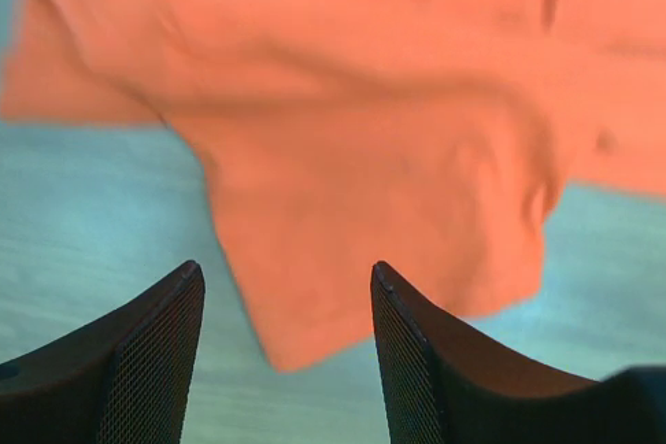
Q1. In the direction the fingers point, how far is the orange cloth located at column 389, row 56 ahead of the jaws (millimetres)?
A1. 96 mm.

